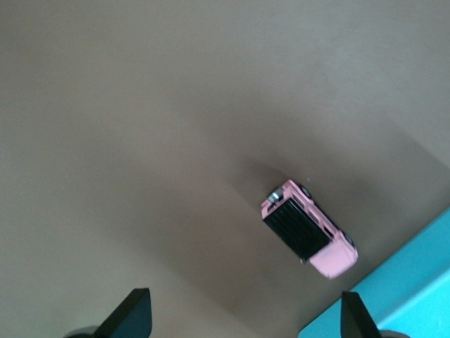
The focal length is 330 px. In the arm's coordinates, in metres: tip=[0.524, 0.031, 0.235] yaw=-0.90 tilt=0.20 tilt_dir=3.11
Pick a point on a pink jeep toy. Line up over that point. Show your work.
Pink jeep toy: pixel (289, 210)
Where the gripper would land: (285, 177)
Error right in the image ≈ 0.010 m
Error up in the image ≈ -0.022 m
Image right, in the arm's axes = (cos(yaw), sin(yaw)) = (cos(-0.90), sin(-0.90)) = (0.622, -0.783)
Image up, in the arm's axes = (-sin(yaw), cos(yaw)) = (0.783, 0.622)
Move = error right * image right + error up * image up = 0.010 * (0.622, -0.783) + (-0.022) * (0.783, 0.622) = (-0.011, -0.022) m
Goal = tip + move = (0.524, 0.031) + (-0.011, -0.022) = (0.513, 0.009) m
Distance to move = sqrt((-0.011)^2 + (-0.022)^2) = 0.025 m
Lined up already (within 0.02 m)? 0.025 >= 0.02, so no
